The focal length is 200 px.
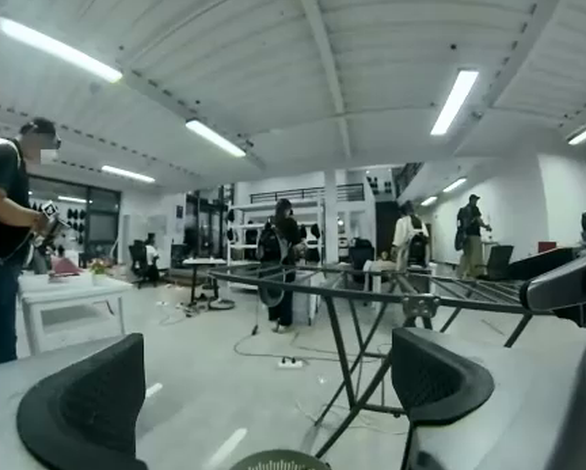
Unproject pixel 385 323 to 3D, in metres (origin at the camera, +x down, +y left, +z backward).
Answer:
(1.146, -1.224, -2.477)

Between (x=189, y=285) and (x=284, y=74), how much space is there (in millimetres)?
4589

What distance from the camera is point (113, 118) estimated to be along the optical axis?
2.040 meters

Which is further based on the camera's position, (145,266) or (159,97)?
(145,266)

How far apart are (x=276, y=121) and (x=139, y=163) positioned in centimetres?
303.6

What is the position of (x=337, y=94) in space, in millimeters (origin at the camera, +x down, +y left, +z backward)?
(-1557, -522, -2026)

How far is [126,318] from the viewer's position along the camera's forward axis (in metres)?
2.099

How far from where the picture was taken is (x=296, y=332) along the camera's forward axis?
7.467 ft

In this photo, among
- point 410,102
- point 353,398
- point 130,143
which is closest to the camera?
point 353,398

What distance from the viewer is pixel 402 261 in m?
2.443

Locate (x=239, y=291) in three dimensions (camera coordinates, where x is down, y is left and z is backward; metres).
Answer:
(1.240, 1.154, -4.284)

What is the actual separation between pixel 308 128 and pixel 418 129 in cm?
179.9

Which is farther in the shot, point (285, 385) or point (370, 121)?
point (370, 121)

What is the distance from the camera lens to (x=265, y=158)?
4.161m

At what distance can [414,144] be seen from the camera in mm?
3401

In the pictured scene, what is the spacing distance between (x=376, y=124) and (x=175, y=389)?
391.8 cm

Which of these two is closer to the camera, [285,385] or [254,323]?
[285,385]

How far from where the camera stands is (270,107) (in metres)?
2.496

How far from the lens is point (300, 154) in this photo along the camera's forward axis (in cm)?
401.9

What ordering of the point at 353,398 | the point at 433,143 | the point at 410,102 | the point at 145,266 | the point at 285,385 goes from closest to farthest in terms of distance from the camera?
the point at 353,398 < the point at 285,385 < the point at 410,102 < the point at 433,143 < the point at 145,266

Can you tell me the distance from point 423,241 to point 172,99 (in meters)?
3.511

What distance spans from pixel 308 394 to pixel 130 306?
3019 millimetres

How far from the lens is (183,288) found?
13.571 feet
